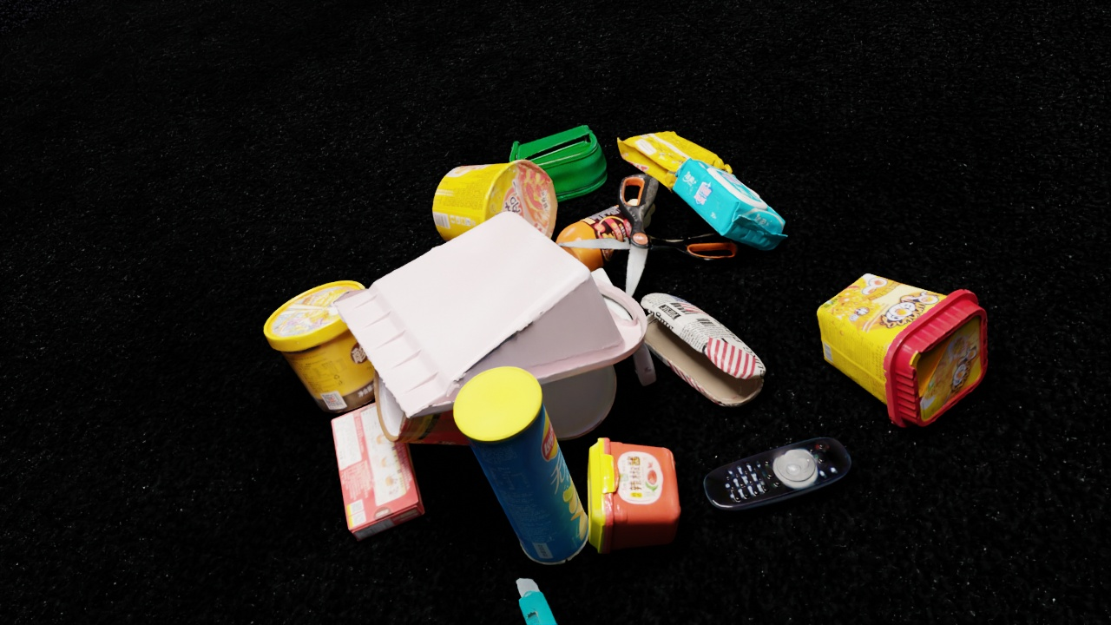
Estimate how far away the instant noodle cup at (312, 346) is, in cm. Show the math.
Edge pixels: (330, 282), (330, 413)
Physical size across the view ≈ 14.8 cm
Size in pixels = 413 - 282 = 131 px
Focal length ≈ 800 px
Depth = focal length · physical size / size in pixels = 800 · 14.8 / 131 = 90.4 cm
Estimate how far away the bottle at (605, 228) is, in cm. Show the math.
Edge pixels: (587, 267), (654, 205)
Physical size across the view ≈ 11.5 cm
Size in pixels = √((654 - 587)² + (267 - 205)²) = 91 px
Depth = focal length · physical size / size in pixels = 800 · 11.5 / 91 = 101.1 cm
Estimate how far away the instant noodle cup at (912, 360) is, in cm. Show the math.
Edge pixels: (821, 348), (987, 348)
Physical size across the view ≈ 16.0 cm
Size in pixels = 987 - 821 = 166 px
Depth = focal length · physical size / size in pixels = 800 · 16.0 / 166 = 77.1 cm
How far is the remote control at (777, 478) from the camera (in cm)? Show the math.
Edge pixels: (706, 497), (848, 453)
Physical size across the view ≈ 13.8 cm
Size in pixels = √((848 - 706)² + (497 - 453)²) = 149 px
Depth = focal length · physical size / size in pixels = 800 · 13.8 / 149 = 74.1 cm
